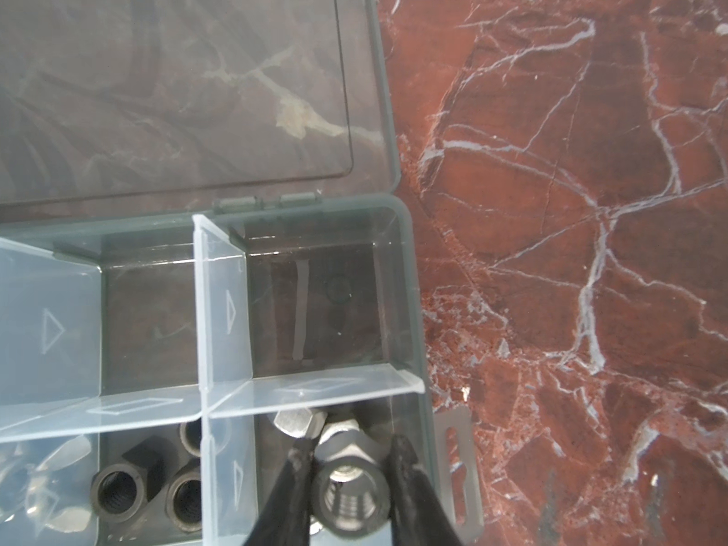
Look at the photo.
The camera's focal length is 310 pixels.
which nearer pixel column 26, row 83 vs the nut located at column 349, row 496	The nut located at column 349, row 496.
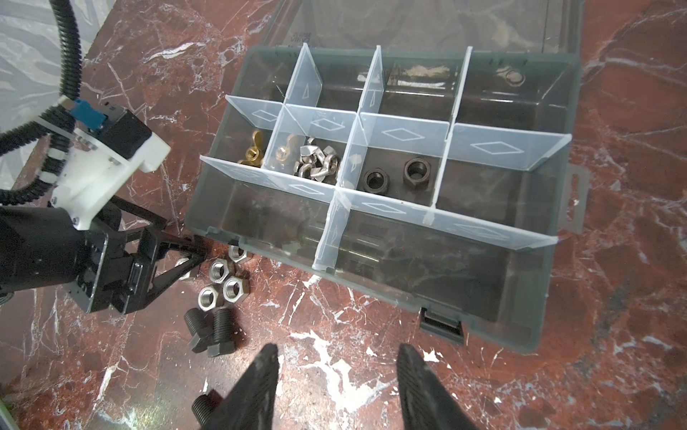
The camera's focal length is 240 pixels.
which nearer the cells located at column 405, row 135 vs pixel column 89, row 19	The cells located at column 405, row 135.
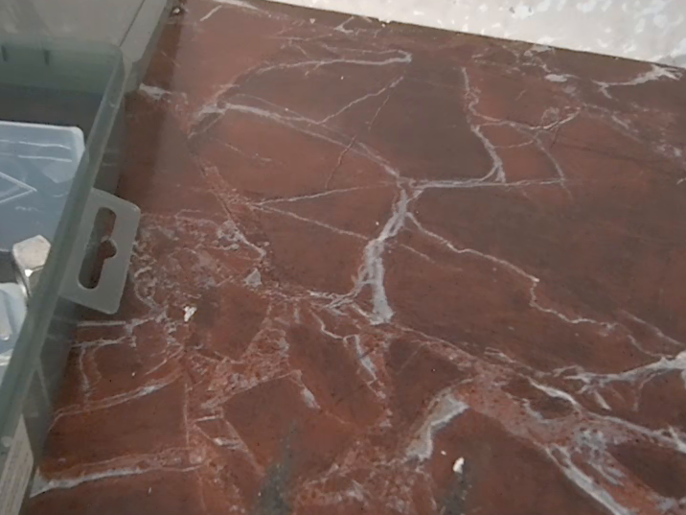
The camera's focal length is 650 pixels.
which nearer pixel column 614, row 2 vs pixel column 632, row 504	Pixel column 632, row 504.
